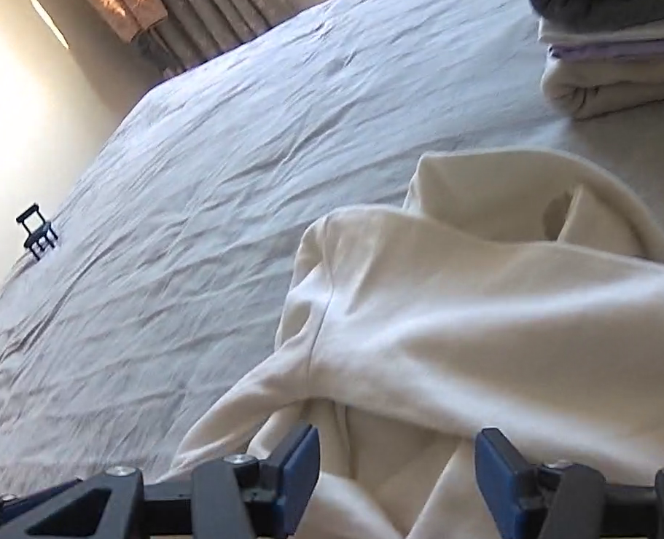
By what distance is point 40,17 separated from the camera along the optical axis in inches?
83.93

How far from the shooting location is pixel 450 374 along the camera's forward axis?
0.207 metres

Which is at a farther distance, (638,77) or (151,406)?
(151,406)

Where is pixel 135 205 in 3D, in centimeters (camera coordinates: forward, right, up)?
(91.2, -34.7, 11.5)

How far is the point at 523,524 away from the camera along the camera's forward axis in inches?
3.35

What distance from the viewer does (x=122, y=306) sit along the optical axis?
62.0 centimetres

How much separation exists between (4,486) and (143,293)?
0.931ft

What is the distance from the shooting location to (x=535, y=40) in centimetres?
51.8

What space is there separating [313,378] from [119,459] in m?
0.243

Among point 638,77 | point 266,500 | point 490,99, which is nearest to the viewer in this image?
point 266,500

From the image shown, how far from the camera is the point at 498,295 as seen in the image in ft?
0.764

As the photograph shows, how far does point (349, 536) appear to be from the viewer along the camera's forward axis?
18.9 cm

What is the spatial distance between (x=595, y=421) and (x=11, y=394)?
0.765 m

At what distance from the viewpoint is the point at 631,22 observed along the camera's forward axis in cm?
29.6

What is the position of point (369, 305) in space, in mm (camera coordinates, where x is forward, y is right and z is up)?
(285, 20, -19)

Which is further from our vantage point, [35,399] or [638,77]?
[35,399]

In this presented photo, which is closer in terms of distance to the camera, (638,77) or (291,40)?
(638,77)

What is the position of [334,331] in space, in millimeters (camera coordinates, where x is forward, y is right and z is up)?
(280, 1, -32)

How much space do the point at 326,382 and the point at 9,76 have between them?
2.403 metres

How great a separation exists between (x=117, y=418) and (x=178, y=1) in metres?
2.474

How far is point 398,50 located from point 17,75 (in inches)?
80.27

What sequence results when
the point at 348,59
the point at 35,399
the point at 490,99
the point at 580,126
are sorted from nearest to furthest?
the point at 580,126, the point at 490,99, the point at 35,399, the point at 348,59

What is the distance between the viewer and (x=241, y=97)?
1043 millimetres
